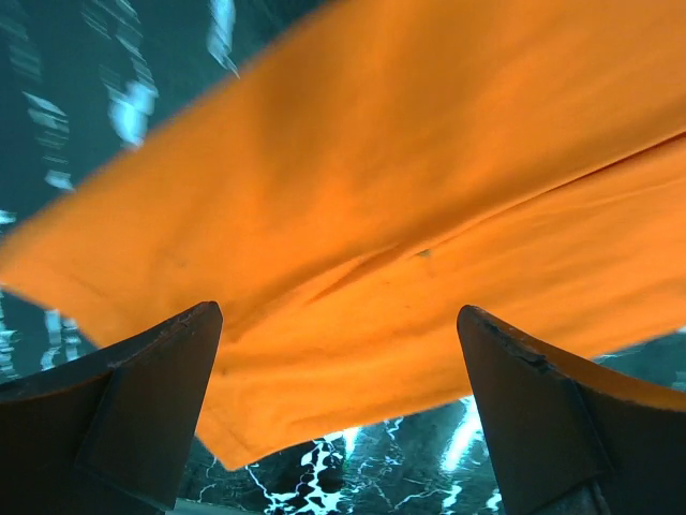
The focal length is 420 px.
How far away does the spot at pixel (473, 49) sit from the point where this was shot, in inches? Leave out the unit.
6
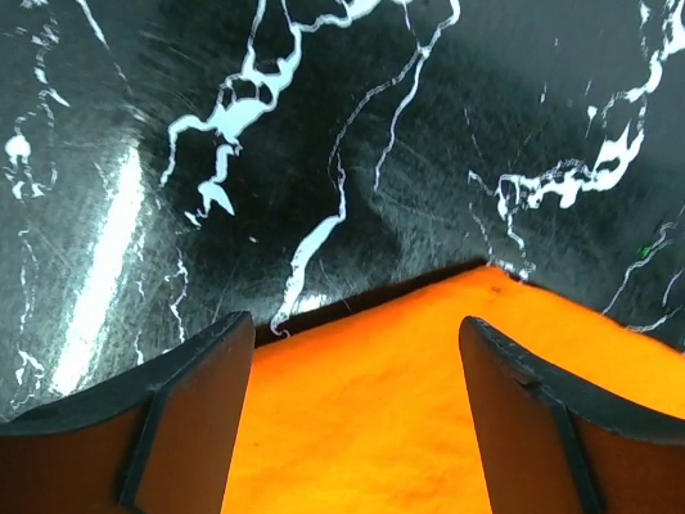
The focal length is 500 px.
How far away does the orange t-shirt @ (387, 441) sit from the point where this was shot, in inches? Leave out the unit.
8
